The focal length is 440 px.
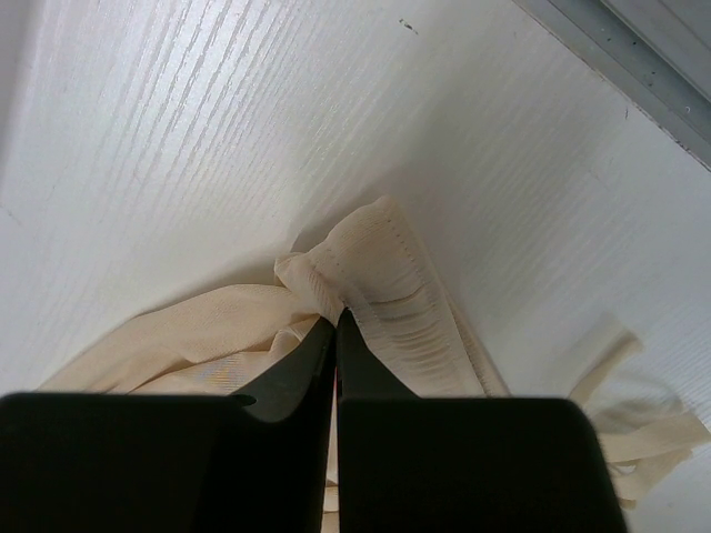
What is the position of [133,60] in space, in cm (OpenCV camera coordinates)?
(-7.0, -6.7, 13.6)

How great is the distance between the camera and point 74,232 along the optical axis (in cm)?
16.6

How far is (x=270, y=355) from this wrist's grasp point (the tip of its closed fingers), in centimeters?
4.1

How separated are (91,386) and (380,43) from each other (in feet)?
0.61

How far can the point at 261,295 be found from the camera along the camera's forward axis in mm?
168

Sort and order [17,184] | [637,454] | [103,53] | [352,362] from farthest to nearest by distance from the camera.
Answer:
1. [637,454]
2. [17,184]
3. [103,53]
4. [352,362]

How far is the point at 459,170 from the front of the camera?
15.2 cm

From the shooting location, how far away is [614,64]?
13.9 centimetres

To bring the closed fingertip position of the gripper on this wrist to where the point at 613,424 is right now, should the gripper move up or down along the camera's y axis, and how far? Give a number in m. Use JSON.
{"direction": "down", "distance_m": 0.059}

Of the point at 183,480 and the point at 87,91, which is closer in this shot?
the point at 183,480

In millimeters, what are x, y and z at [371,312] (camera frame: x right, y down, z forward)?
(6, 15, 164)

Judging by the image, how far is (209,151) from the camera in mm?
150

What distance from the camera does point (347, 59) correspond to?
5.34 inches

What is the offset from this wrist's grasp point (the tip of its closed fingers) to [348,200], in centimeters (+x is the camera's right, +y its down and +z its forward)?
(0.4, -4.3, 0.9)

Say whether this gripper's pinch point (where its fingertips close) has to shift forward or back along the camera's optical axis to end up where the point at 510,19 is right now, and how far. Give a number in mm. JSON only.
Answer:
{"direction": "back", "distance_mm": 20}

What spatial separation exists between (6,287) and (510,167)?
20.5 cm

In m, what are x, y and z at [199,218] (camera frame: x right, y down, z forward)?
(-0.058, -0.021, 0.162)

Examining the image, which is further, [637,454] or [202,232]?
[637,454]

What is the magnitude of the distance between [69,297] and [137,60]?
0.10 meters

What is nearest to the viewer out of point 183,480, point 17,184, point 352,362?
point 183,480

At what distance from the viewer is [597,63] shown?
13.7 centimetres

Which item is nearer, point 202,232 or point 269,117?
point 269,117

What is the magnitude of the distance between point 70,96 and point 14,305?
0.10 metres

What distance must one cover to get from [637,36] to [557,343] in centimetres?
11.9

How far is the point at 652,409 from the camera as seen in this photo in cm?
21.0

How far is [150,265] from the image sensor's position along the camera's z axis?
172mm
